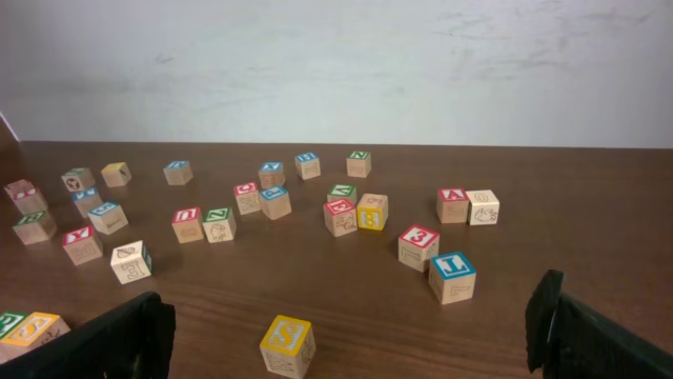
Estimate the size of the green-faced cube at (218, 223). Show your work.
Physical size ≈ 3.9 cm
Edge pixels: (217, 208), (221, 240)
Size in the image = √((221 − 217)² + (240 − 208)²) = 32 px
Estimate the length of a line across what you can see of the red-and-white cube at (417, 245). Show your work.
Physical size ≈ 4.1 cm
Edge pixels: (408, 265), (426, 229)
Size in the image = √((426 − 408)² + (265 − 229)²) = 40 px
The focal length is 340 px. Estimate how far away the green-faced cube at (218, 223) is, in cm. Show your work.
Depth = focal length × physical size ÷ size in the image = 340 × 3.9 ÷ 32 = 41.4 cm
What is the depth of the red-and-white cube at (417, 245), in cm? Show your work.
Depth = focal length × physical size ÷ size in the image = 340 × 4.1 ÷ 40 = 34.8 cm
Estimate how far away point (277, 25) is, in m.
0.575
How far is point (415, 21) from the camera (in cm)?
52.0
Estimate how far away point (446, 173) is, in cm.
51.4
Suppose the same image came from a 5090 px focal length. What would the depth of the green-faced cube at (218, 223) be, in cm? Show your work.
Depth = focal length × physical size ÷ size in the image = 5090 × 3.9 ÷ 32 = 620.3 cm
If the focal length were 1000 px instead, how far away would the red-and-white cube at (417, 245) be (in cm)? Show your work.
Depth = focal length × physical size ÷ size in the image = 1000 × 4.1 ÷ 40 = 102.5 cm
